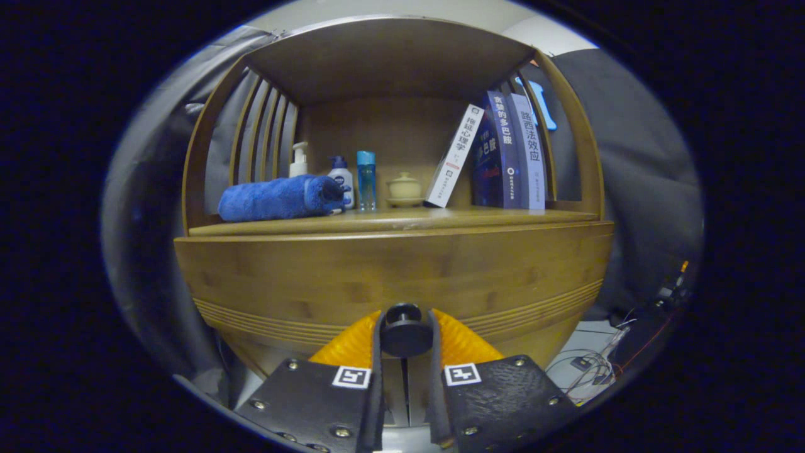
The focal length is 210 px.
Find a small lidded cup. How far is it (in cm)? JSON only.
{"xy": [404, 189], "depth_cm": 39.3}
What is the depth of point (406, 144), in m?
0.476
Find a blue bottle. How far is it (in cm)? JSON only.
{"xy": [366, 178], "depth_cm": 40.6}
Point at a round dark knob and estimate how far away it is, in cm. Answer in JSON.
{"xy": [404, 330], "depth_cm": 11.6}
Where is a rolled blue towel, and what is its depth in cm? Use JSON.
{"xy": [280, 198], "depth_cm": 20.2}
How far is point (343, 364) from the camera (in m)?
0.076
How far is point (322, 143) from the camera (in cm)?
45.2
